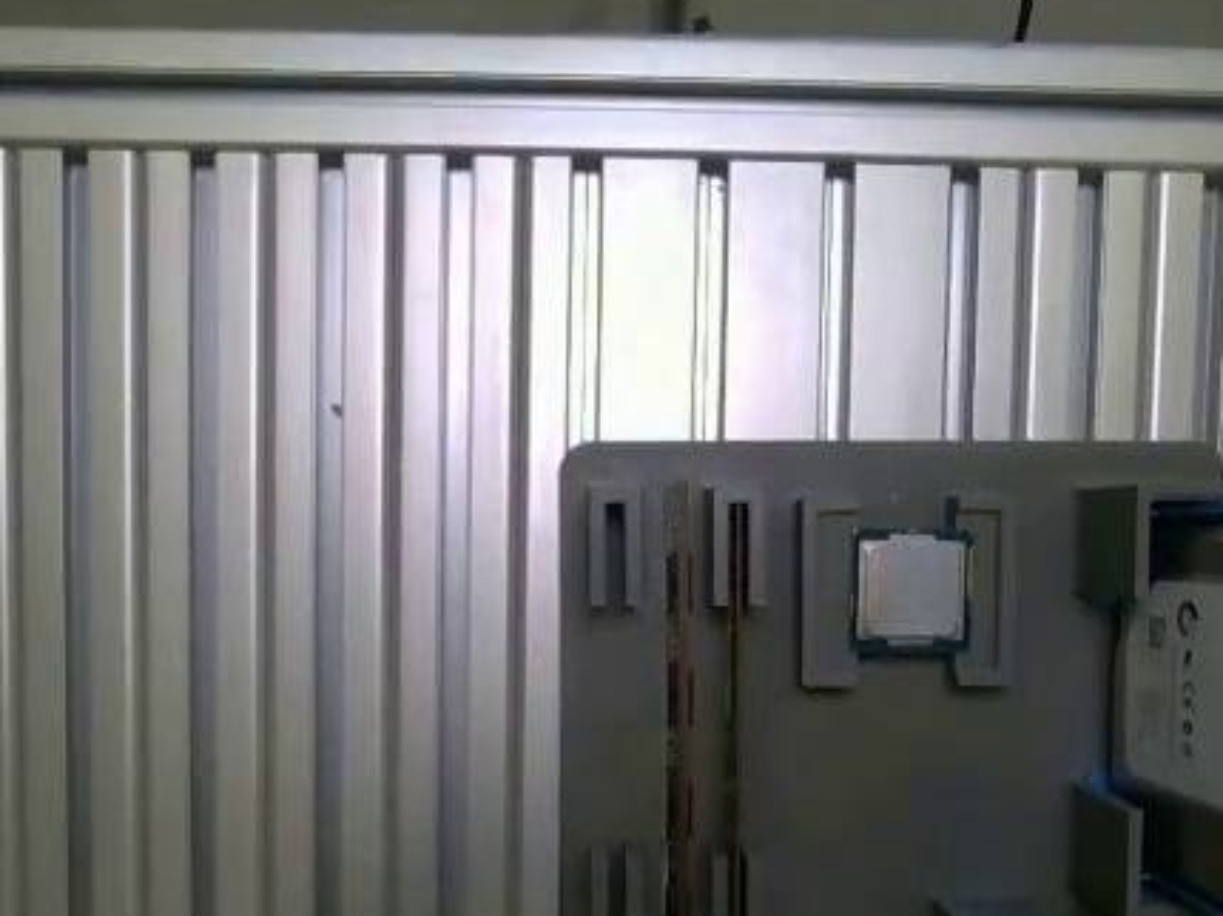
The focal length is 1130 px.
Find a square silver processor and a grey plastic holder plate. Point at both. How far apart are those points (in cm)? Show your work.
Square silver processor: pixel (911, 573), depth: about 33.5 cm
Grey plastic holder plate: pixel (897, 780), depth: about 35.1 cm
Offset in the image plane: about 6.4 cm
Depth offset = 35.1 - 33.5 = 1.6 cm
Distance = sqrt(offset in the image plane^2 + depth offset^2) = sqrt(6.4^2 + 1.6^2) = 6.6 cm
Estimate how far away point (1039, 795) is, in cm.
35.1
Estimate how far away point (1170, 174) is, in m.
0.348
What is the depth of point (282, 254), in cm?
34.8
